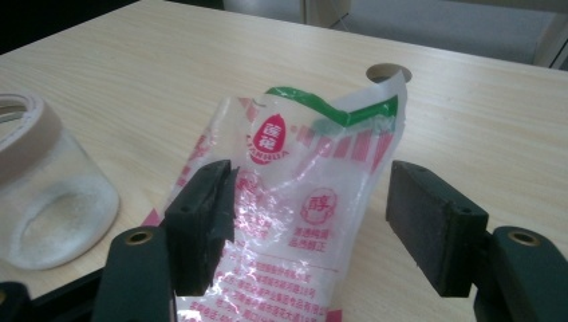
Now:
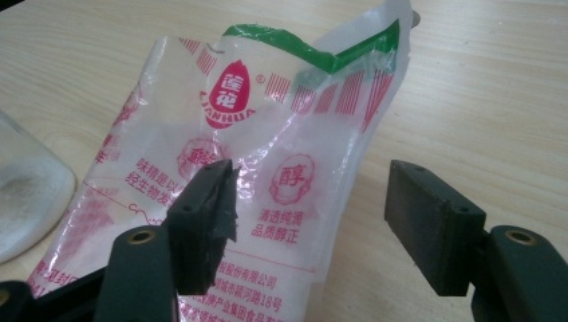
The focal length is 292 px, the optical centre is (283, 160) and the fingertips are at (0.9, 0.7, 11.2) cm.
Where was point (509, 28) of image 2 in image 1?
[483, 90]
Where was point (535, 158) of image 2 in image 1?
[500, 198]
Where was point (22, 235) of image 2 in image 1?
[76, 243]
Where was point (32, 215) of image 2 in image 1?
[84, 226]
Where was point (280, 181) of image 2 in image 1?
[309, 207]
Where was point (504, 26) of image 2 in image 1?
[479, 87]
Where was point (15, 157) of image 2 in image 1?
[64, 176]
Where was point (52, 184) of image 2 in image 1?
[102, 201]
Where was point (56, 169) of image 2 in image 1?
[104, 188]
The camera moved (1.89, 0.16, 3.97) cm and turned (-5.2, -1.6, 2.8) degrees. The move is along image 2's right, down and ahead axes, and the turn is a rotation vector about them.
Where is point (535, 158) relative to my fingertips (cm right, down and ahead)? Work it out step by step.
In image 1: (500, 198)
Lens distortion: small
With the camera's turn undone = (500, 198) rotated by (5.2, 1.6, -2.8) degrees = (513, 161)
Parallax in x = 513 - 535 = -22 px
Pixels from centre = 513 - 283 = 230 px
Depth = (focal length * move right - pixels from centre * move ahead) / parallax = (292 * 1.89 - 230 * 3.97) / (-22) = (551.88 - 913.1) / (-22) = -361.22 / (-22) = 16.4 cm
Right of the camera = (x - centre x) * depth / focal length = (535 - 283) * 16.4 / 292 = 14.2 cm
Down from the camera = (y - centre y) * depth / focal length = (158 - 160) * 16.4 / 292 = -0.1 cm
Offset = (right, down, depth) - fingertips = (14.2, -0.1, 16.4) - (0.9, 0.7, 11.2) = (13.3, -0.8, 5.2) cm
Between the fingers? no
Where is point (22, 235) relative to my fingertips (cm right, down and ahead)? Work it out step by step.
In image 1: (76, 243)
Lens distortion: small
With the camera's turn undone = (76, 243) rotated by (5.2, 1.6, -2.8) degrees = (96, 223)
Parallax in x = 96 - 22 = 74 px
Pixels from centre = 96 - 283 = -187 px
Depth = (focal length * move right - pixels from centre * move ahead) / parallax = (292 * 1.89 - (-187) * 3.97) / 74 = (551.88 - (-742.39)) / 74 = 1294.27 / 74 = 17.5 cm
Right of the camera ~ -15.8 cm
Down from the camera ~ 4.5 cm
Offset = (right, down, depth) - fingertips = (-15.8, 4.5, 17.5) - (0.9, 0.7, 11.2) = (-16.7, 3.8, 6.3) cm
Between the fingers? no
